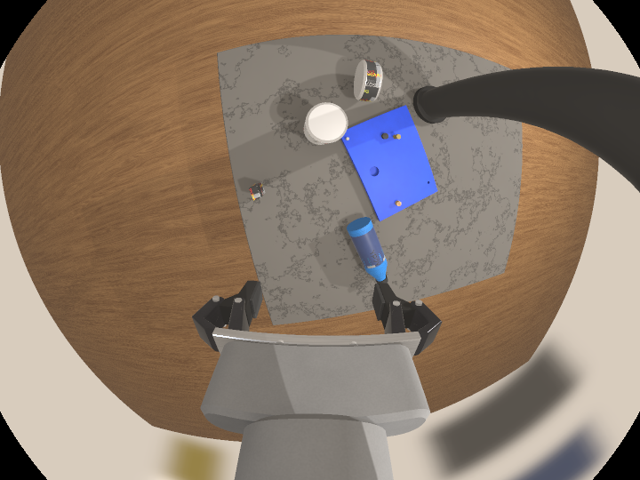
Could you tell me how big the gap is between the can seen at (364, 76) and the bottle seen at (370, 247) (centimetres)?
24.4
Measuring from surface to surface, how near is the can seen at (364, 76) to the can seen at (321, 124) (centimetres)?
5.9
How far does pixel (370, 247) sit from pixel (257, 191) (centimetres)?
25.8
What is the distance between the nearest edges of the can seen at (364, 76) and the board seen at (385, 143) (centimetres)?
3.6
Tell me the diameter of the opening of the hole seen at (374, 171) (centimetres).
2.2
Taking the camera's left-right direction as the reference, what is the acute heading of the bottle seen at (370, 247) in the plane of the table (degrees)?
64
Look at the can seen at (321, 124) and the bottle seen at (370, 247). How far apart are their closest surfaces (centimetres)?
18.1
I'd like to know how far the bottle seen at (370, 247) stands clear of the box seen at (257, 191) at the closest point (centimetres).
19.0
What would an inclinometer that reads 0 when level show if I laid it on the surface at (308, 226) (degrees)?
0
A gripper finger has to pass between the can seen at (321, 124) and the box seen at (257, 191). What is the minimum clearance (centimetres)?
13.0
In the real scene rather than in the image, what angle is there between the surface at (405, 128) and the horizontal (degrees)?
0
